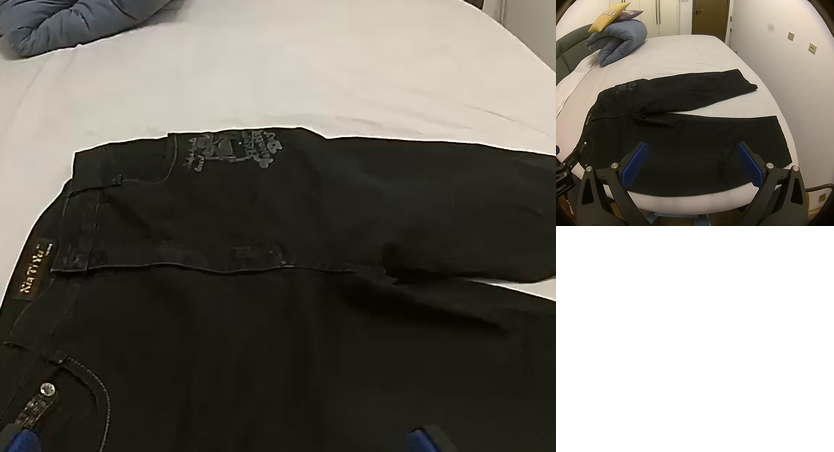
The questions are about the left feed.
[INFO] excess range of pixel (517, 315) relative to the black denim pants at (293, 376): 46 mm
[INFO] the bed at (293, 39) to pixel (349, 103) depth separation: 177 mm
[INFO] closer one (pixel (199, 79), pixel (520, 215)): pixel (520, 215)
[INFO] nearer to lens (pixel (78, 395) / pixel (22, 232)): pixel (78, 395)
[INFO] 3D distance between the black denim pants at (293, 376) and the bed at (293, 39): 650 mm
